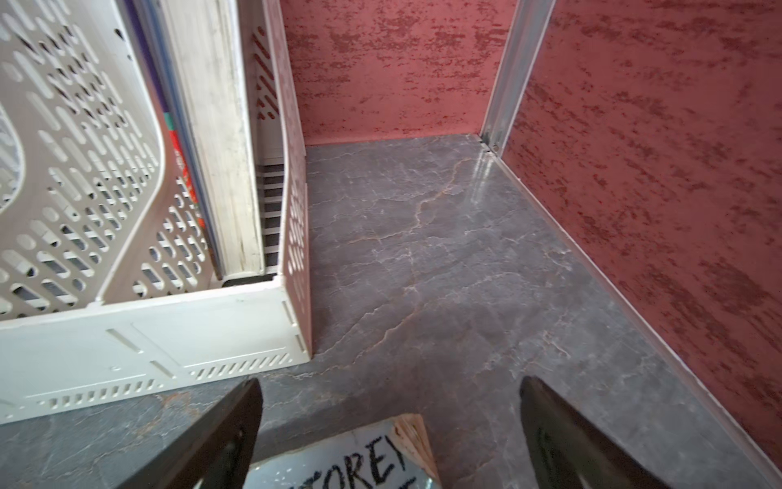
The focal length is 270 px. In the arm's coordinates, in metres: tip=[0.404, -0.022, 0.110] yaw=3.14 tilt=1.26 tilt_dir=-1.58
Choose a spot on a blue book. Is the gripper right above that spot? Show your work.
Blue book: at (351, 461)
Going straight down, the gripper lands at: (385, 440)
Gap right in the image ≈ -0.016 m
Gap up in the image ≈ -0.007 m
Image right, in the arm's axes = (cos(yaw), sin(yaw)) = (cos(3.14), sin(3.14)) = (-1.000, 0.002)
Image up, in the arm's axes = (-sin(yaw), cos(yaw)) = (-0.002, -1.000)
Move = gap right × image right + gap up × image up = -0.016 × (-1.000, 0.002) + (-0.007) × (-0.002, -1.000) = (0.016, 0.007) m
New position = tip + move = (0.404, -0.022) + (0.016, 0.007) = (0.420, -0.015) m
Distance to move = √(0.016² + 0.007²) = 0.017 m
Lined up (within 0.02 m)? 0.017 < 0.02, so yes
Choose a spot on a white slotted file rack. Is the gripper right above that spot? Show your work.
White slotted file rack: at (139, 339)
Going straight down, the gripper lands at: (385, 440)
Gap right in the image ≈ -0.126 m
Gap up in the image ≈ 0.034 m
Image right, in the arm's axes = (cos(yaw), sin(yaw)) = (cos(3.14), sin(3.14)) = (-1.000, 0.002)
Image up, in the arm's axes = (-sin(yaw), cos(yaw)) = (-0.002, -1.000)
Move = gap right × image right + gap up × image up = -0.126 × (-1.000, 0.002) + 0.034 × (-0.002, -1.000) = (0.126, -0.034) m
New position = tip + move = (0.404, -0.022) + (0.126, -0.034) = (0.530, -0.056) m
Distance to move = √(0.126² + (-0.034)²) = 0.131 m
Lined up (within 0.02 m)? 0.131 ≥ 0.02, so no
